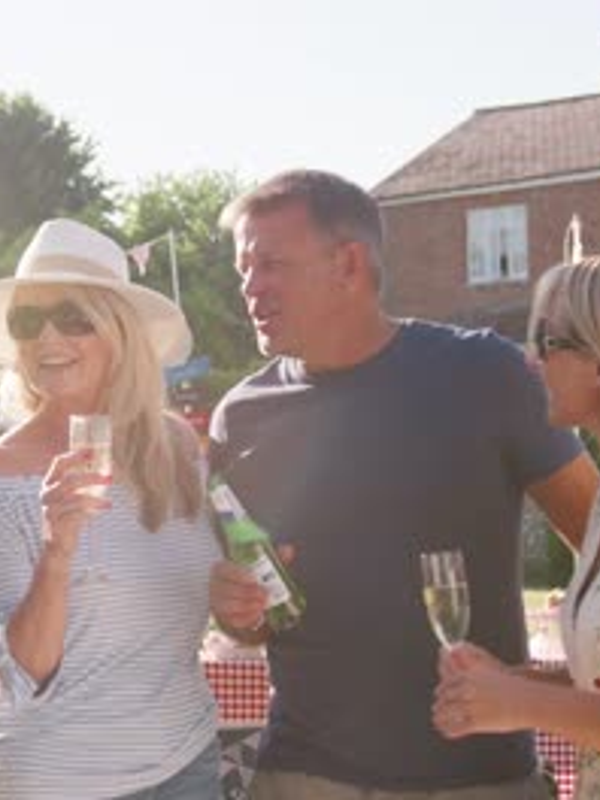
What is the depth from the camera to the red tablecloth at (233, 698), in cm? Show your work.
Edges: (211, 690), (272, 690)
Real size parallel to the image plane ≈ 23.1 cm
Size in the image = 272 - 211 = 61 px
Focal length ≈ 1590 px
Distance from the camera = focal length × real size / size in the image = 1590 × 23.1 / 61 = 602.1 cm
